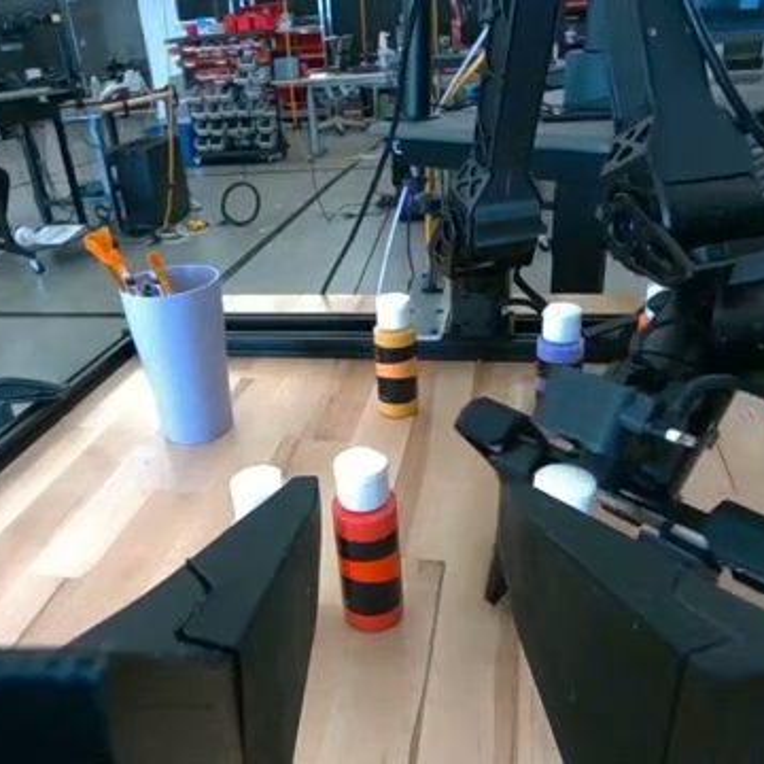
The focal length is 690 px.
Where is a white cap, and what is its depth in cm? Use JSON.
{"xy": [357, 465], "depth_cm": 33.5}
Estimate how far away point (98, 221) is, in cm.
445.4
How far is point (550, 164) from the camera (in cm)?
88.4
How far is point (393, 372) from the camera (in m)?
0.551
